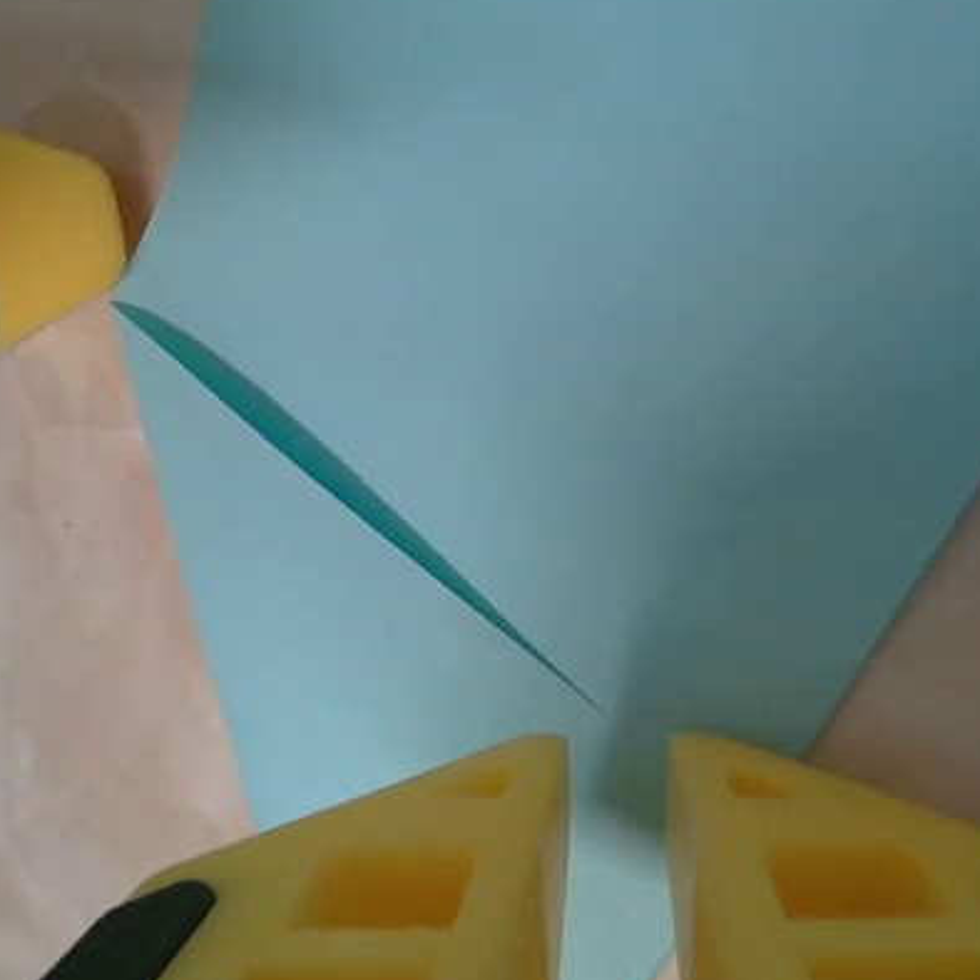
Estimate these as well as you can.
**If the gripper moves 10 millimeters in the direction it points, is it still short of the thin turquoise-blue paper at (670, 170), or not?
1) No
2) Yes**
2

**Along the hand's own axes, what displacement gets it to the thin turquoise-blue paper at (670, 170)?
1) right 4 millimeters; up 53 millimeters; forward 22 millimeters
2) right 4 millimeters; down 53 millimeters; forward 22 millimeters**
1

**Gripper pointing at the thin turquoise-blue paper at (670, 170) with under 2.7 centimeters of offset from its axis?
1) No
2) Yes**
1

